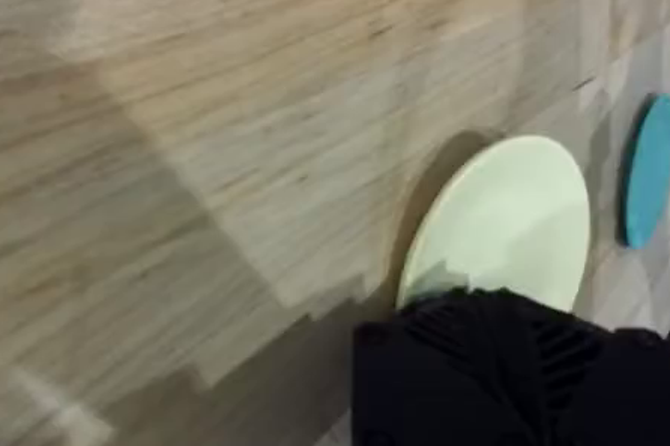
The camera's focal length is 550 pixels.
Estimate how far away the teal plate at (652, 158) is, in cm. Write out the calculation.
True span ≈ 11.0 cm
Opposite edges: (636, 246), (666, 94)
Apparent span = √((666 − 636)² + (246 − 94)²) = 155 px
Distance = focal length × true span ÷ apparent span = 550 × 11.0 ÷ 155 = 39.0 cm
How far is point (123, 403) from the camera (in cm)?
11.8
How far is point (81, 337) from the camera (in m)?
0.11
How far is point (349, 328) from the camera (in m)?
0.17
